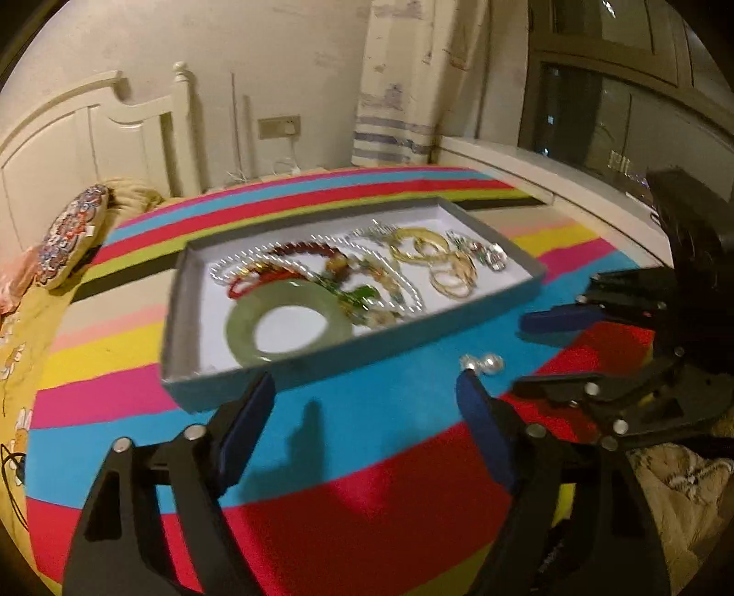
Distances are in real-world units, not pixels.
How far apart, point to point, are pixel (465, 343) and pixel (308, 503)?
Roughly 5.6 inches.
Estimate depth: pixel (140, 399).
Roughly 5.4 inches.
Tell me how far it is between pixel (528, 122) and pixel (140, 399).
Roughly 48.0 inches.
